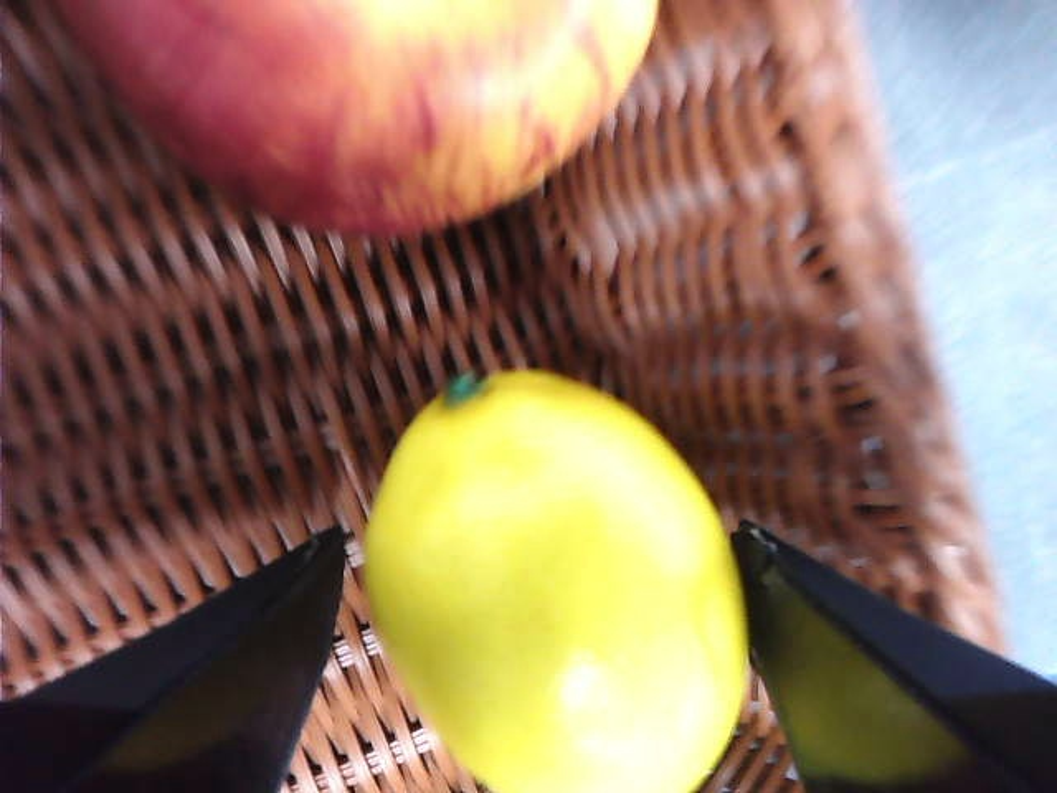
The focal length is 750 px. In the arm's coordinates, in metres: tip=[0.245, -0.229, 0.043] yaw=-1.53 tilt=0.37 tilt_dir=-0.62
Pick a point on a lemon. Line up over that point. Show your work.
Lemon: pixel (554, 585)
Where the gripper would land: (540, 549)
Offset right in the picture ≈ -0.005 m
Offset up in the picture ≈ 0.002 m
Picture right, in the arm's axes = (cos(yaw), sin(yaw)) = (cos(-1.53), sin(-1.53)) = (0.041, -0.999)
Picture up, in the arm's axes = (-sin(yaw), cos(yaw)) = (0.999, 0.041)
Move = offset right × picture right + offset up × picture up = -0.005 × (0.041, -0.999) + 0.002 × (0.999, 0.041) = (0.002, 0.005) m
Goal = tip + move = (0.245, -0.229) + (0.002, 0.005) = (0.247, -0.224) m
Length of the move = √(0.002² + 0.005²) = 0.005 m
Lined up before the move (within 0.02 m)? 0.005 < 0.02, so yes
